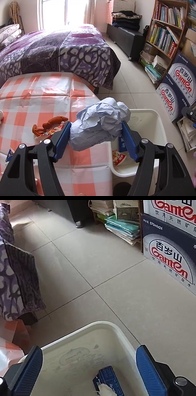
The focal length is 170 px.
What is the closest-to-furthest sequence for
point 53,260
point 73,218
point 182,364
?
point 182,364 < point 53,260 < point 73,218

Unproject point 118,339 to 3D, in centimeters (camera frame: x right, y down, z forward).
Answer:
(3.8, 7.7, 30.2)

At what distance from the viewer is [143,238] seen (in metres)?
0.736

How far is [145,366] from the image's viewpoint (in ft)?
0.303

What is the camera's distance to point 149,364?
88mm

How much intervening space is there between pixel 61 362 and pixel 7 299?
0.822 feet

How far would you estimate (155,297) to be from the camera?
64.6 cm

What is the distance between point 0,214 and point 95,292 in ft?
2.514

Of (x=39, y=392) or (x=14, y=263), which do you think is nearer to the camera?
(x=39, y=392)

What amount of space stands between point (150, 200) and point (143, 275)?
13.11 inches

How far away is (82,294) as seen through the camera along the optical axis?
727 millimetres

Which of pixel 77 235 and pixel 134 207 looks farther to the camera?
pixel 77 235

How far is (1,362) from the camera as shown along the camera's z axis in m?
0.291

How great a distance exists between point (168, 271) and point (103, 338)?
1.701 feet

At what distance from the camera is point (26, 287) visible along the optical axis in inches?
19.11

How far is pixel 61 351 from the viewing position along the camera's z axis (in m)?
0.316

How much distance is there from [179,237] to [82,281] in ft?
1.541

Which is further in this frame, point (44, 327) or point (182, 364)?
point (44, 327)

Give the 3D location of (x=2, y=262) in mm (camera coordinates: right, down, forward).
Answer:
(-285, -112, 440)

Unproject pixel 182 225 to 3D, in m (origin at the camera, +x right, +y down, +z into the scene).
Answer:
(0.304, -0.260, 0.506)

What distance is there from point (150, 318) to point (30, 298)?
1.387 ft

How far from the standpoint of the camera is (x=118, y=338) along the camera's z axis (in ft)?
0.973

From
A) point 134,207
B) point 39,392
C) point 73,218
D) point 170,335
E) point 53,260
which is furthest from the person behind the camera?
point 73,218
